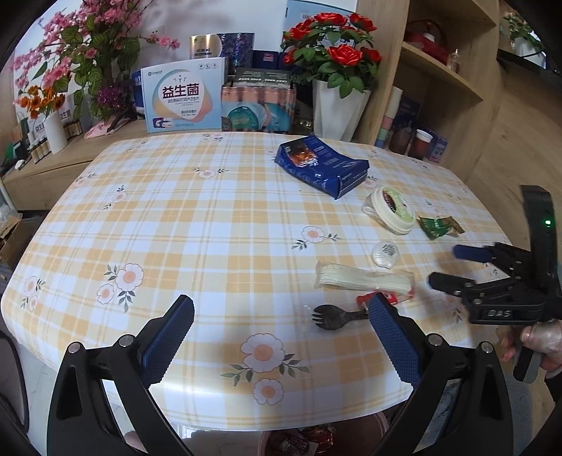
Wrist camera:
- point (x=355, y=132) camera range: 63 centimetres.
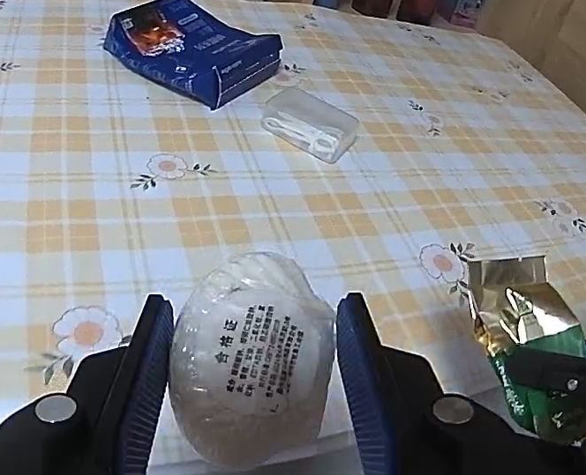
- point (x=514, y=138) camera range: 62 centimetres.
